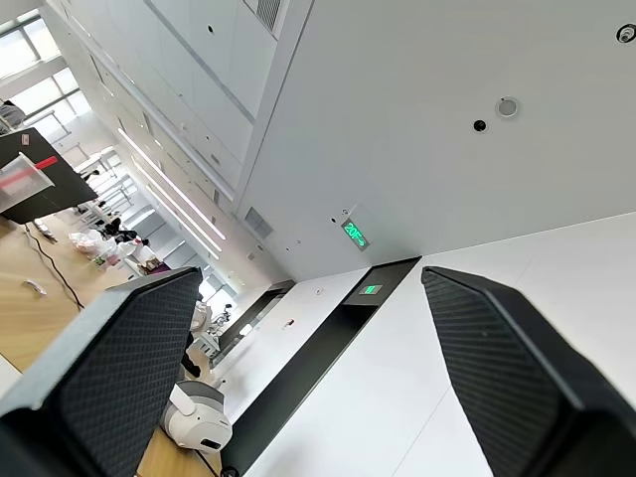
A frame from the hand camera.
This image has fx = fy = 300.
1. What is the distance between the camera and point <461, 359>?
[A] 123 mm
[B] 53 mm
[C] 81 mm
[C]
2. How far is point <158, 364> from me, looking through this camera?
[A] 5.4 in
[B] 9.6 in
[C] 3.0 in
[C]
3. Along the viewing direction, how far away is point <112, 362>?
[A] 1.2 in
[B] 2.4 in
[B]
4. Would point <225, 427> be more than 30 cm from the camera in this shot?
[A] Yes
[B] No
[A]
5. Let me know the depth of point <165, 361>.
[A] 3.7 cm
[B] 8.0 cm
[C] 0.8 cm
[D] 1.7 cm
[B]
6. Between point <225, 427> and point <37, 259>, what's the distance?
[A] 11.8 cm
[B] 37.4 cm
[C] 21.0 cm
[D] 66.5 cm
[D]
